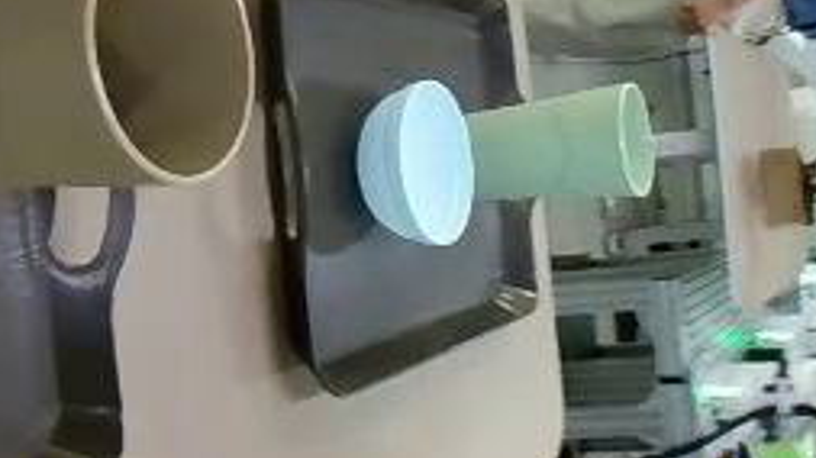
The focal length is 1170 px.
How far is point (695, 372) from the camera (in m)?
2.45
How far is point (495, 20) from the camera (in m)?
1.04
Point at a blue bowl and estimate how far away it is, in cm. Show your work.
Location: (417, 140)
Endpoints: (416, 85), (416, 240)
Apparent size = 240 - 85 = 155 px
Actual size ≈ 10.4 cm
Depth = focal length * actual size / apparent size = 1170 * 10.4 / 155 = 78.5 cm
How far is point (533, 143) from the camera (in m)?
0.87
